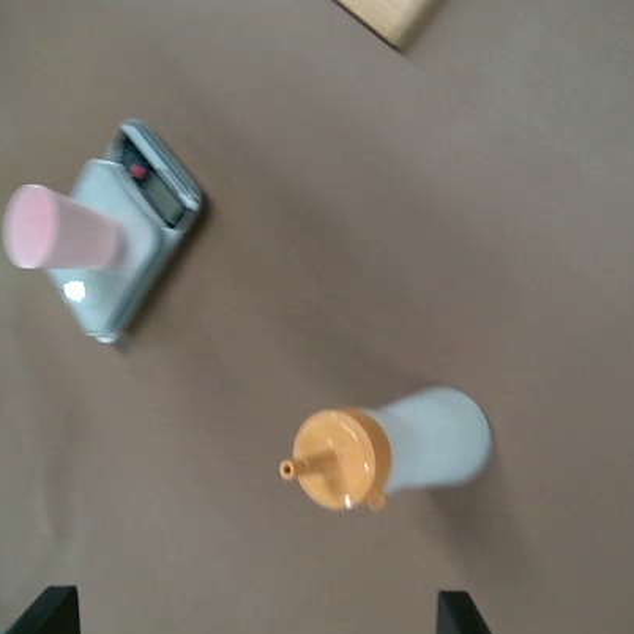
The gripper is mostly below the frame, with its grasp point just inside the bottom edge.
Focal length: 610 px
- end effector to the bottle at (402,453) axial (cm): 18
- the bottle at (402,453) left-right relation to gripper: right
